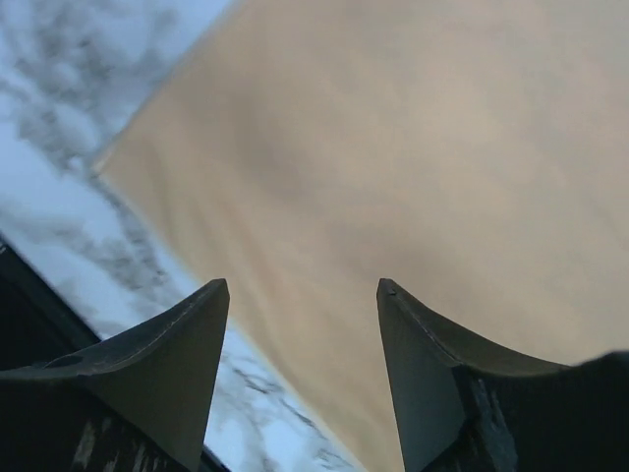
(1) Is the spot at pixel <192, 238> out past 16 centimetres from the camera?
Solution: yes
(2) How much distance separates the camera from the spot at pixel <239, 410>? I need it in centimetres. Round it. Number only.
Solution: 30
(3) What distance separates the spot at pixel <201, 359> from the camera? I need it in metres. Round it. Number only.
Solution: 0.12
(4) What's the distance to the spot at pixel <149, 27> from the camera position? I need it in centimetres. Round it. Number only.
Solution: 26
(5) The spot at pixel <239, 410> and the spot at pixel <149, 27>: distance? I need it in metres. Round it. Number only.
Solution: 0.28
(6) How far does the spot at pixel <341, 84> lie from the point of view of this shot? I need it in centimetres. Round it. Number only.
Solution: 25
